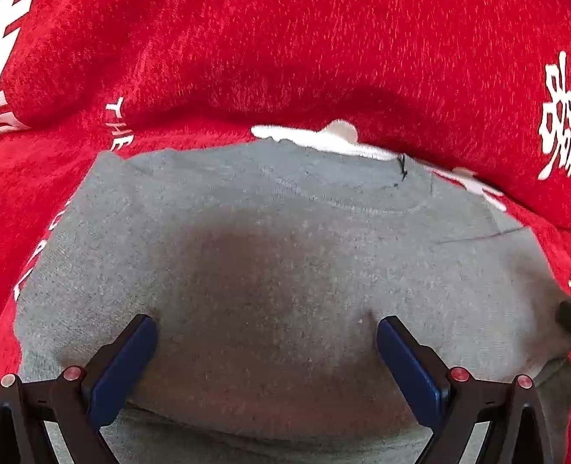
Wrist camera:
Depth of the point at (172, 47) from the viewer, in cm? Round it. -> Approximately 18 cm.
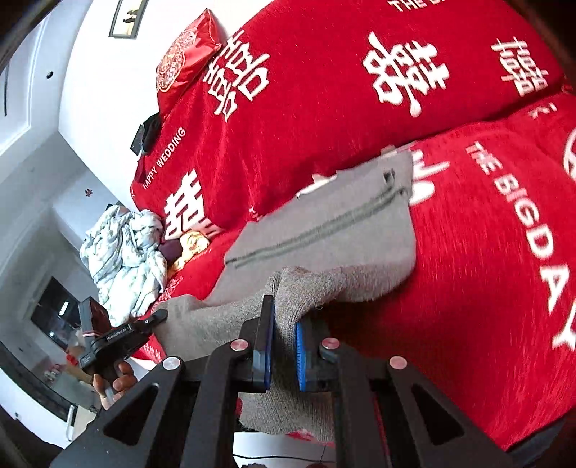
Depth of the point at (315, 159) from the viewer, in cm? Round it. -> Approximately 50 cm.
